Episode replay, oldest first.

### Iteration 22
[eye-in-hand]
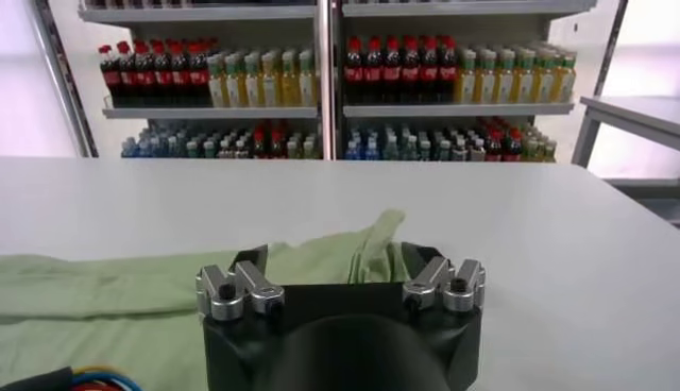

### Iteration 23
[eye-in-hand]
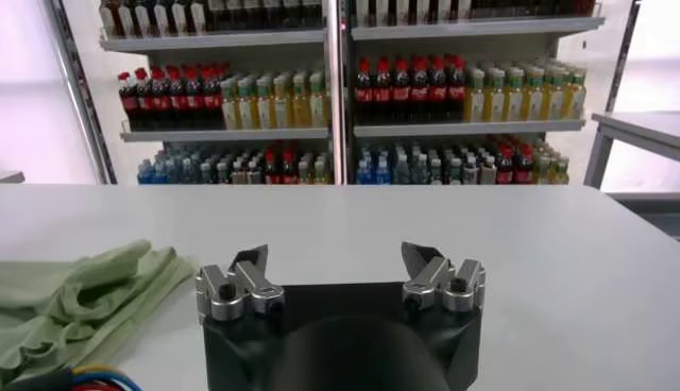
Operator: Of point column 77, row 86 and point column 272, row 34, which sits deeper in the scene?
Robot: point column 77, row 86
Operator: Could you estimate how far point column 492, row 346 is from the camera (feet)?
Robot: 1.0ft
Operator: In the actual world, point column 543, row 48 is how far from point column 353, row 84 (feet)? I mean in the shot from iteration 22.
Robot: 2.4ft
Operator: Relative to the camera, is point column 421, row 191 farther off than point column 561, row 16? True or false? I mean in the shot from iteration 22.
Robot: false
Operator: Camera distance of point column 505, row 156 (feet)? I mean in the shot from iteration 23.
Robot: 4.5ft
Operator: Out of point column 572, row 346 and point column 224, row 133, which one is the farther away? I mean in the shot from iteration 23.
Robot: point column 224, row 133
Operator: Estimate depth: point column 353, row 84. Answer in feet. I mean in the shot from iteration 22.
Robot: 4.4ft
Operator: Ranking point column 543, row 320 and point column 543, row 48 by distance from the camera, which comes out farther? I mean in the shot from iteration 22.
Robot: point column 543, row 48
